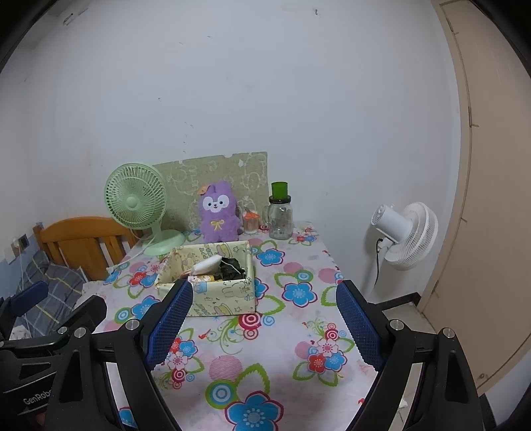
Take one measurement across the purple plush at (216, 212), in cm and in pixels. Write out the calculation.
True span: about 12.6 cm
Edge pixels: (199, 214), (235, 210)
Apparent span = sqrt((235 - 199)^2 + (214 - 210)^2) = 36 px
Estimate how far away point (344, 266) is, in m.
0.938
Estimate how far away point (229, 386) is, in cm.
25.4
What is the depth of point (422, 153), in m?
0.714
